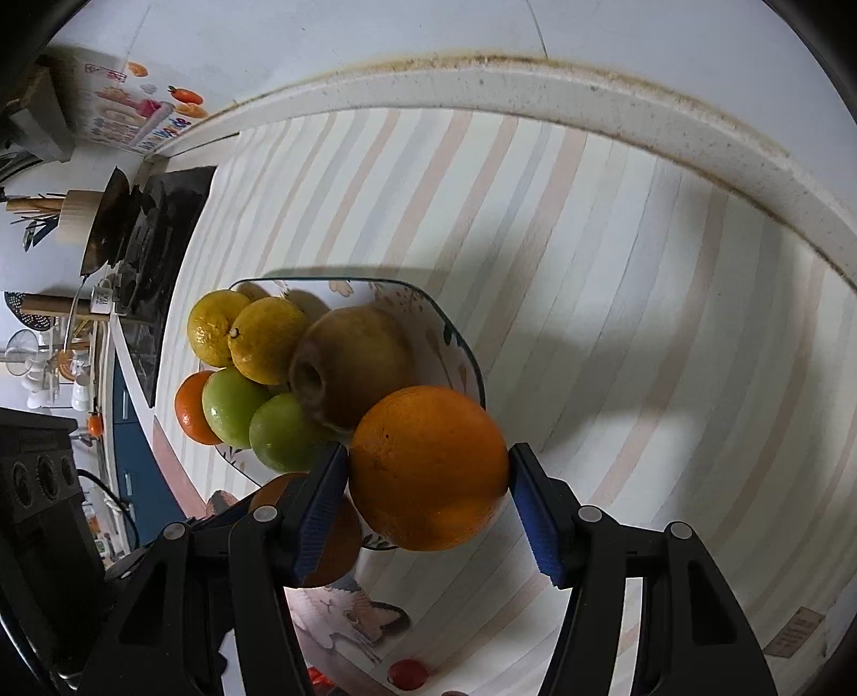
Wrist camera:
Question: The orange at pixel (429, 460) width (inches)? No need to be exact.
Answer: 2 inches.

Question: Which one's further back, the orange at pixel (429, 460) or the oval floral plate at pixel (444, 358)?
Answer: The oval floral plate.

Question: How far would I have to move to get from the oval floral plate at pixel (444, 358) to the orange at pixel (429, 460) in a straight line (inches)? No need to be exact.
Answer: 3 inches.

